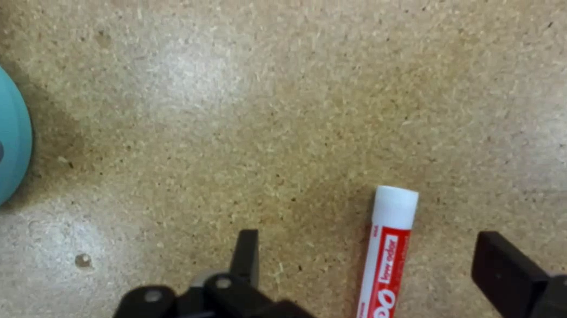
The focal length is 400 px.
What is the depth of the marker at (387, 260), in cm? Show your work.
Physical span ~ 1.6 cm
Opposite edges: (366, 257), (403, 263)
Span in the image = sqrt((403 - 366)**2 + (263 - 257)**2) = 37 px
Distance from the camera = focal length * physical span / span in the image = 400 * 1.6 / 37 = 17.3 cm
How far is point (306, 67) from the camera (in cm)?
17.4
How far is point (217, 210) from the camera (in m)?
0.182
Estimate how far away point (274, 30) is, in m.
0.172
